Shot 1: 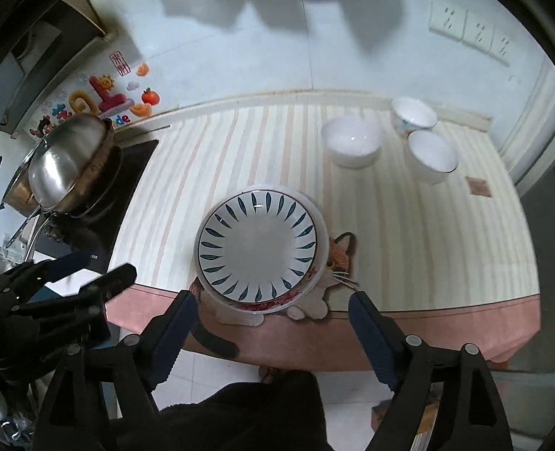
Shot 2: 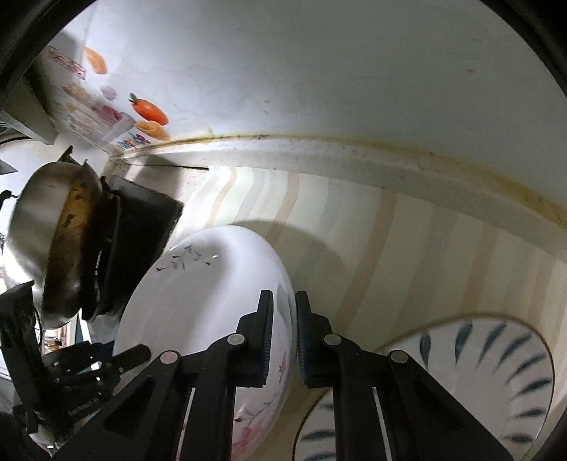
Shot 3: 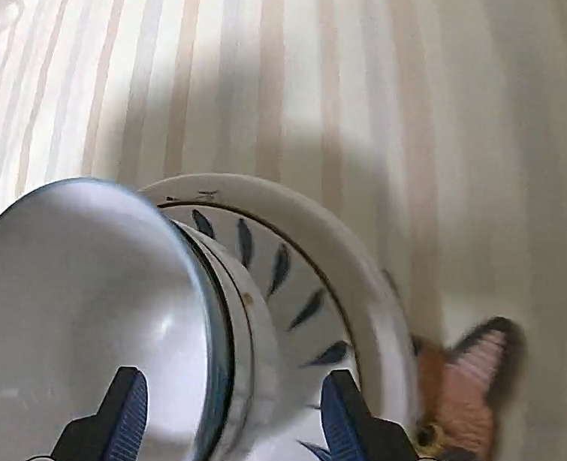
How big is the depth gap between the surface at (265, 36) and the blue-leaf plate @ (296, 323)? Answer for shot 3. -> 8.1 centimetres.
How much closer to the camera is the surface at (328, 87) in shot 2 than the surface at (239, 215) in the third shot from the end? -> 28.1 centimetres.
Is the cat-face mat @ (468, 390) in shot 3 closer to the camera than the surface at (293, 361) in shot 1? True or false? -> True.
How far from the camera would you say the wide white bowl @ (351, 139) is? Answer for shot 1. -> 43.5 centimetres.
